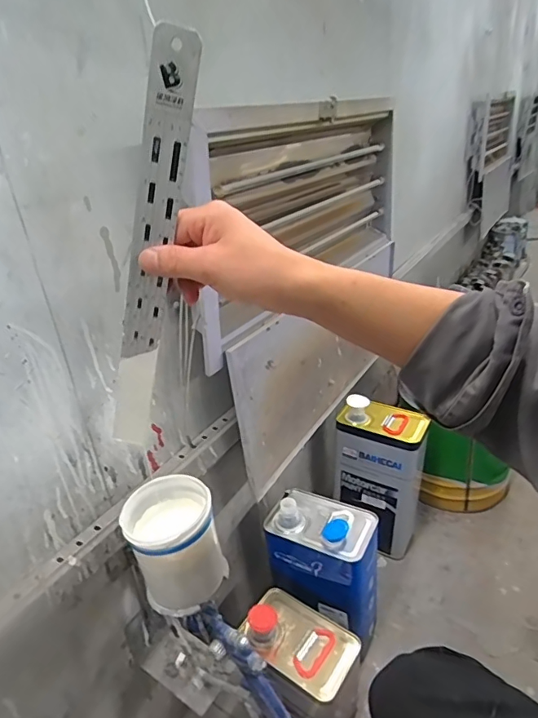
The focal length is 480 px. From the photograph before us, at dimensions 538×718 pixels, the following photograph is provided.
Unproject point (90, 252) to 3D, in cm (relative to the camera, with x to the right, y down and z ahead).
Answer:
(-18.5, -11.1, 50.0)

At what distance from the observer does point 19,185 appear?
0.425m

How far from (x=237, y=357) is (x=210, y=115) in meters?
0.297

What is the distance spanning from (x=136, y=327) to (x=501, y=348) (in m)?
0.288

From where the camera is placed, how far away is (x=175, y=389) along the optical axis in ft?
2.085

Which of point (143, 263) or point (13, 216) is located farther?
point (13, 216)

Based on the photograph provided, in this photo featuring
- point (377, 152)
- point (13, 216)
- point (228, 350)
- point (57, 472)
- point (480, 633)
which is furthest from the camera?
point (377, 152)

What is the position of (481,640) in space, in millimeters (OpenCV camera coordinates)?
(385, 510, 871)

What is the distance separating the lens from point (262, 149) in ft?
2.336

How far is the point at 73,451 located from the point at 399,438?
0.620 metres

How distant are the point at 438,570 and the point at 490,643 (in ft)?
0.563

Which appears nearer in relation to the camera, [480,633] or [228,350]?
[228,350]

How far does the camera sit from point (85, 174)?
482 mm

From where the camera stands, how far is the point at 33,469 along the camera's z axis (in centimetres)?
48.1

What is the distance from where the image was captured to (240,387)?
0.677 metres

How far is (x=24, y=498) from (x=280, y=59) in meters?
0.737

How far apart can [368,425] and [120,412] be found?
0.553 meters

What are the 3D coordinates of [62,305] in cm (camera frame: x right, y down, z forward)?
(-20.7, -5.3, 48.1)

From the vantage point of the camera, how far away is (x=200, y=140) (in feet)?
1.660

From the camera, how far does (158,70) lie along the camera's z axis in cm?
31.9

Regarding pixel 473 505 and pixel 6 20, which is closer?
pixel 6 20

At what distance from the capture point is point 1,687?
497 mm

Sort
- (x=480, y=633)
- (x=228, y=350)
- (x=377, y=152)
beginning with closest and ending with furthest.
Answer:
(x=228, y=350)
(x=480, y=633)
(x=377, y=152)
